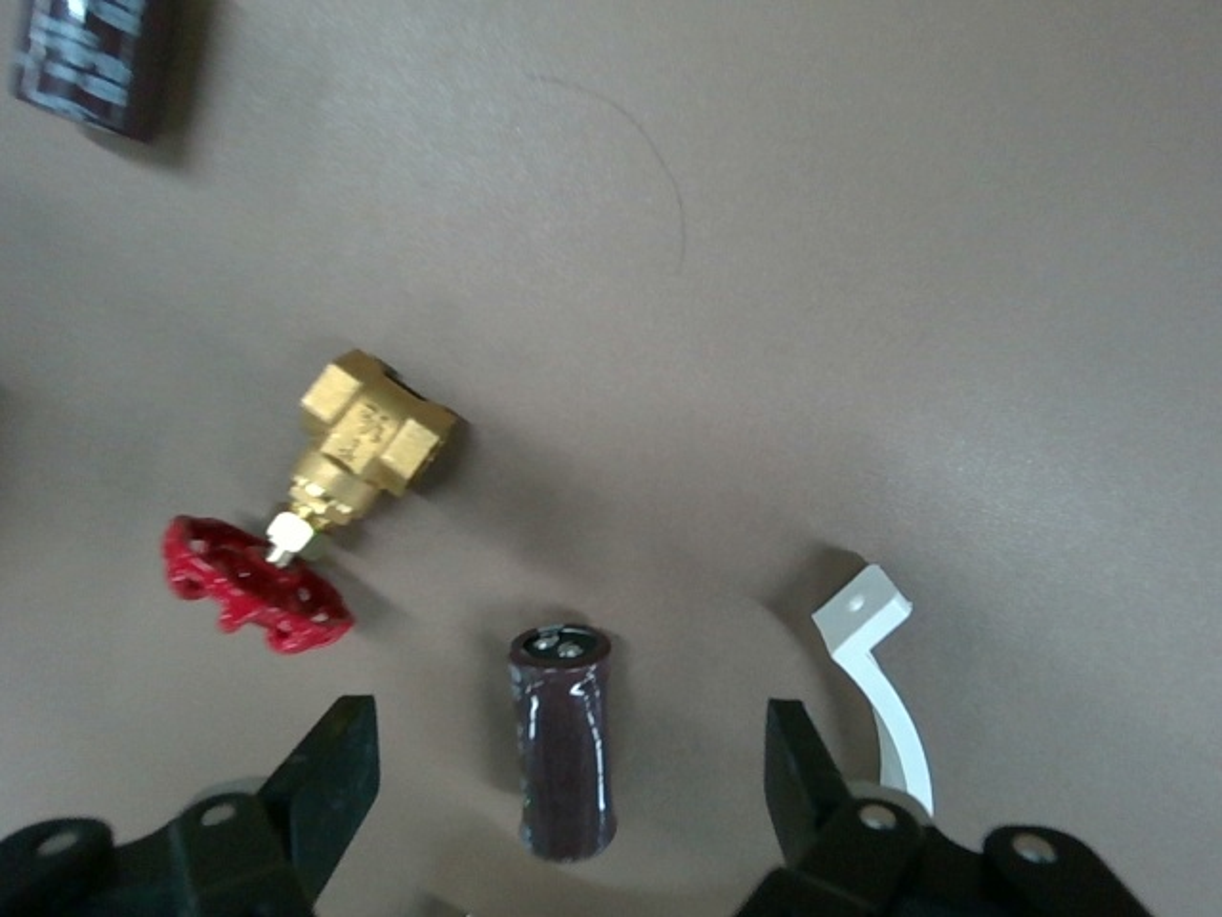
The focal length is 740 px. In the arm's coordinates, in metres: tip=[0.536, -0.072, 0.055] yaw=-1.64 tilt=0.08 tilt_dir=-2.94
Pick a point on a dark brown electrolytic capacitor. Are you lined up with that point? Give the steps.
Dark brown electrolytic capacitor: pixel (564, 742)
Going straight down, the gripper lands at: (576, 670)
Offset right in the image ≈ -0.004 m
Offset up in the image ≈ -0.021 m
Image right, in the arm's axes = (cos(yaw), sin(yaw)) = (cos(-1.64), sin(-1.64)) = (-0.069, -0.998)
Image up, in the arm's axes = (-sin(yaw), cos(yaw)) = (0.998, -0.069)
Move = offset right · image right + offset up · image up = -0.004 · (-0.069, -0.998) + (-0.021) · (0.998, -0.069) = (-0.021, 0.005) m
Goal = tip + move = (0.536, -0.072) + (-0.021, 0.005) = (0.515, -0.067) m
Length of the move = √((-0.021)² + 0.005²) = 0.022 m
Lined up (within 0.02 m)? 0.022 ≥ 0.02, so no
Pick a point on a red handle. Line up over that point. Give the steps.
Red handle: pixel (285, 598)
Going straight down, the gripper lands at: (576, 670)
Offset right in the image ≈ -0.073 m
Offset up in the image ≈ 0.026 m
Image right, in the arm's axes = (cos(yaw), sin(yaw)) = (cos(-1.64), sin(-1.64)) = (-0.069, -0.998)
Image up, in the arm's axes = (-sin(yaw), cos(yaw)) = (0.998, -0.069)
Move = offset right · image right + offset up · image up = -0.073 · (-0.069, -0.998) + 0.026 · (0.998, -0.069) = (0.031, 0.071) m
Goal = tip + move = (0.536, -0.072) + (0.031, 0.071) = (0.567, -0.001) m
Length of the move = √(0.031² + 0.071²) = 0.077 m
Lined up already (within 0.02 m)? 0.077 ≥ 0.02, so no
